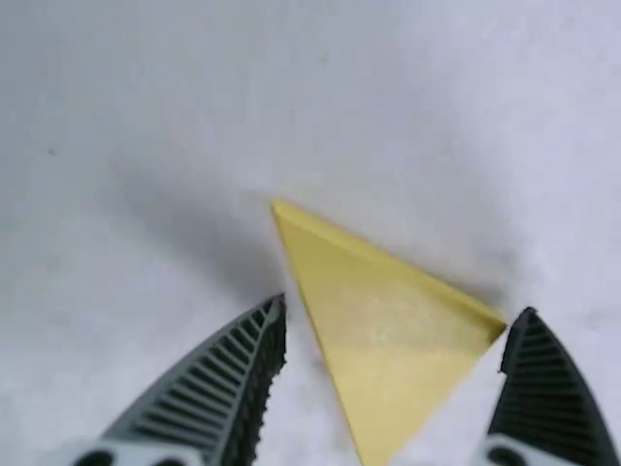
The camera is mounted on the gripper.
nearer the camera? the spot at <324, 357> or the spot at <272, 82>
Answer in JSON.
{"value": "spot at <272, 82>"}
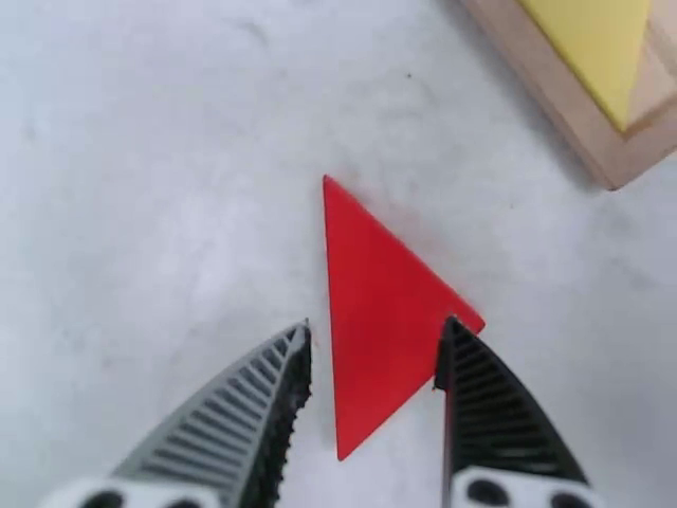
nearer the camera? the spot at <23, 352> or the spot at <670, 288>
Answer in JSON.
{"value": "spot at <670, 288>"}
